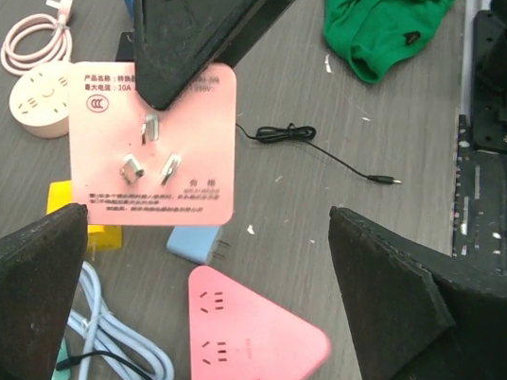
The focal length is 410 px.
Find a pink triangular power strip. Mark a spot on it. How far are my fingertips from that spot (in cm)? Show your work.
Where the fingertips would meet: pixel (207, 215), depth ≈ 14.9 cm
Pink triangular power strip: pixel (257, 348), depth ≈ 33.4 cm
Ahead = object depth − fingertip depth = 33.4 − 14.9 = 18.5 cm
Right of the fingertips ≈ 3.8 cm
Down from the fingertips ≈ 13.2 cm
Total distance = √(ahead² + right² + down²) = √(18.5² + 3.8² + 13.2²) = 23.0 cm
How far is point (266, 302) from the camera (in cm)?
34.8
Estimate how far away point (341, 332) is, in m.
0.368
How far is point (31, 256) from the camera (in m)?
0.104
